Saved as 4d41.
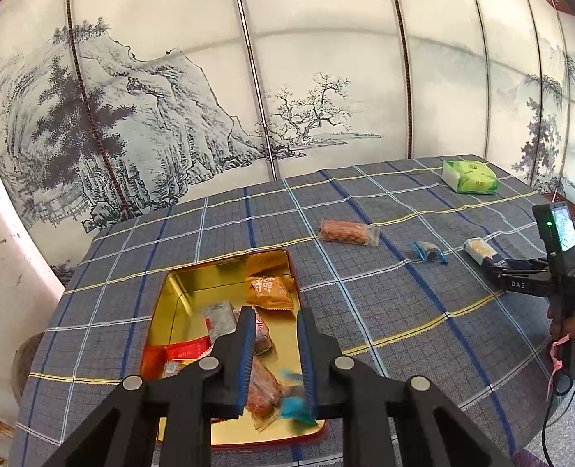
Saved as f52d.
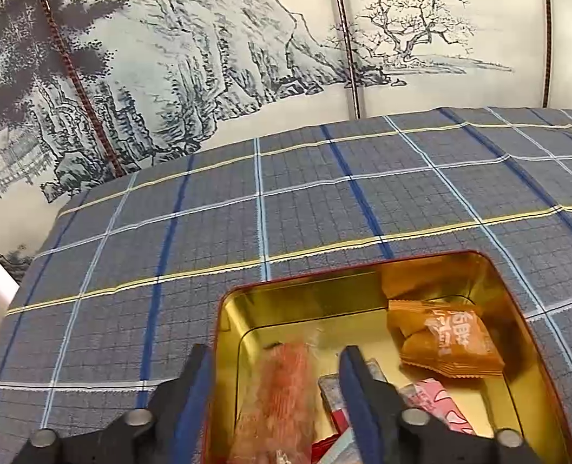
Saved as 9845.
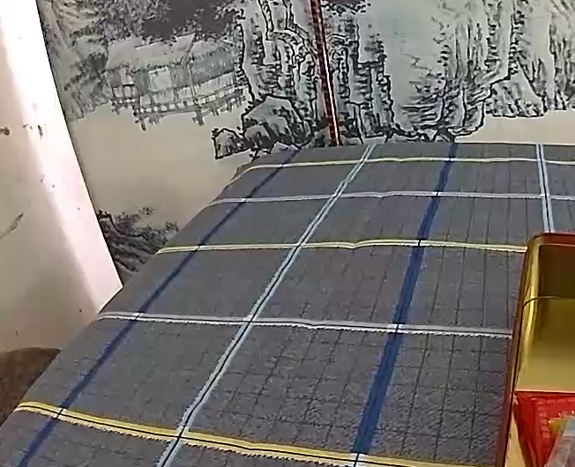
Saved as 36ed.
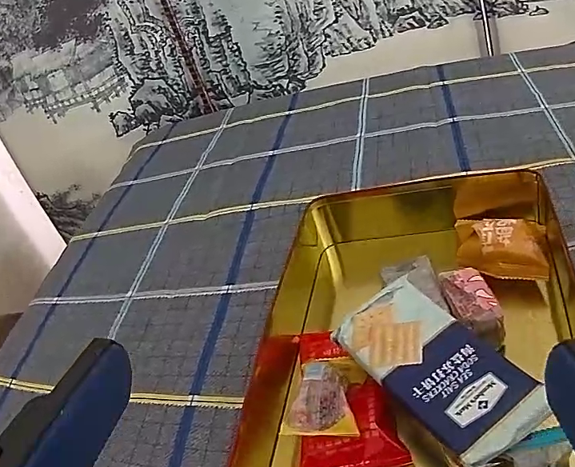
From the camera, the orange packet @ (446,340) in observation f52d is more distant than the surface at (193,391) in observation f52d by 3.2 inches.
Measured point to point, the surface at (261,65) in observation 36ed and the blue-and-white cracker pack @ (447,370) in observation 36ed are 27.0 inches apart.
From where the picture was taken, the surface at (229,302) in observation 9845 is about 16.1 inches away.
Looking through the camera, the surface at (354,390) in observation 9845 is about 11.4 inches away.
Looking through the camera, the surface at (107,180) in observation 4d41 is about 25.3 inches away.
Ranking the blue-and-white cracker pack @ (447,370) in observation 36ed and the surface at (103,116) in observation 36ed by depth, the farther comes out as the surface at (103,116) in observation 36ed.
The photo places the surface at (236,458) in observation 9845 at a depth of 10.4 inches.
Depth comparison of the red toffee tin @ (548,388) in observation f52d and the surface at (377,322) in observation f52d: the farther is the surface at (377,322) in observation f52d.
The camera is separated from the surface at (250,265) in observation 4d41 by 13.7 inches.
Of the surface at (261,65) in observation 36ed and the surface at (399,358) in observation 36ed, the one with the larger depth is the surface at (261,65) in observation 36ed.
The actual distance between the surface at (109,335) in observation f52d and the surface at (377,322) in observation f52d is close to 9.0 inches.
